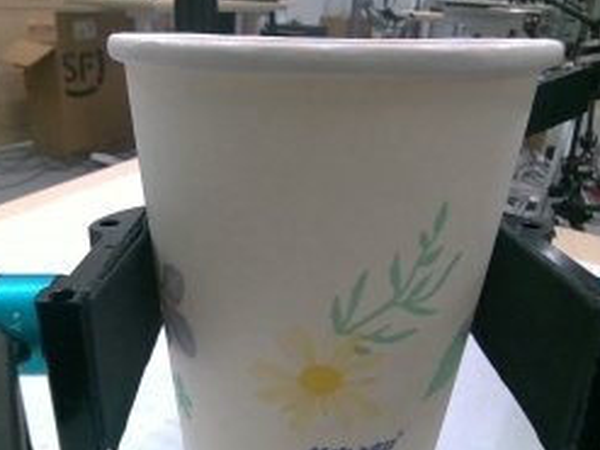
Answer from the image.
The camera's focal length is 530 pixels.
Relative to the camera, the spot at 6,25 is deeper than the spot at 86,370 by 7.9 feet.
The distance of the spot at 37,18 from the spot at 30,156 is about 2.4 feet.
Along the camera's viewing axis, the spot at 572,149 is 5.6 feet out.
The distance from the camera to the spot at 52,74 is 7.5 feet.
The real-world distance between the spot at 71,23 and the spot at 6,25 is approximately 1.6 feet.
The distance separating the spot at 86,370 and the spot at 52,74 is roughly 8.4 feet.
